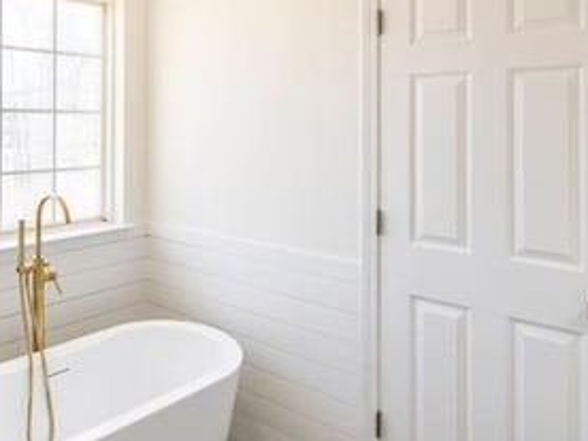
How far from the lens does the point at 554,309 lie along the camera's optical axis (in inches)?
79.2

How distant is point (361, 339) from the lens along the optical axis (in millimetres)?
2371

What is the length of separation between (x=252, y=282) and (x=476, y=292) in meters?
0.96

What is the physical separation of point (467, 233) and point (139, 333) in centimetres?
145

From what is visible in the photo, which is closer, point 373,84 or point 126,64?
point 373,84

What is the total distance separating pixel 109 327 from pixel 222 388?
90cm

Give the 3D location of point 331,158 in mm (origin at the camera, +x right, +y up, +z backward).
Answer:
(127, 258, -2406)

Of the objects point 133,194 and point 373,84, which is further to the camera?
point 133,194

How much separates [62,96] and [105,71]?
0.31 m

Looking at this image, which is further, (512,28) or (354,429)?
(354,429)

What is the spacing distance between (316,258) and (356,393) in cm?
56

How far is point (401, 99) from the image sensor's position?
86.6 inches

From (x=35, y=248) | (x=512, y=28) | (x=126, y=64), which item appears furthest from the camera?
(x=126, y=64)

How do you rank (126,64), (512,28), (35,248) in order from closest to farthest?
(512,28)
(35,248)
(126,64)

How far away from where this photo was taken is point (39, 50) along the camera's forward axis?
2.48 meters

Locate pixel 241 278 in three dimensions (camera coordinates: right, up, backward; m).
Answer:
(-0.27, -0.27, -2.69)

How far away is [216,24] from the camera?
2.65m

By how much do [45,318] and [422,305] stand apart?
1606mm

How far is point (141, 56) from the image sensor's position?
9.46 ft

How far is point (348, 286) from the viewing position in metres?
2.40

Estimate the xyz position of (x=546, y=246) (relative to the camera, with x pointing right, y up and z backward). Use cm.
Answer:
(76, -7, -201)

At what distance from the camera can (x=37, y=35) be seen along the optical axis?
246cm

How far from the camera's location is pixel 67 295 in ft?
8.31
